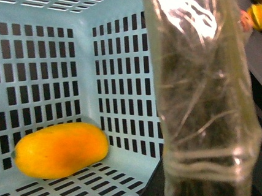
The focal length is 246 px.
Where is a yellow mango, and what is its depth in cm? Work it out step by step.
Location: (60, 150)
Opposite edges: (51, 125), (70, 175)
Apparent size = √((70 - 51)² + (175 - 125)²) = 53 px
Actual size ≈ 6.4 cm
Depth = focal length · actual size / apparent size = 246 · 6.4 / 53 = 29.7 cm
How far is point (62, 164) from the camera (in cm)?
28.1
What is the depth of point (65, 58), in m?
0.328
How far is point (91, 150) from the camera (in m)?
0.308
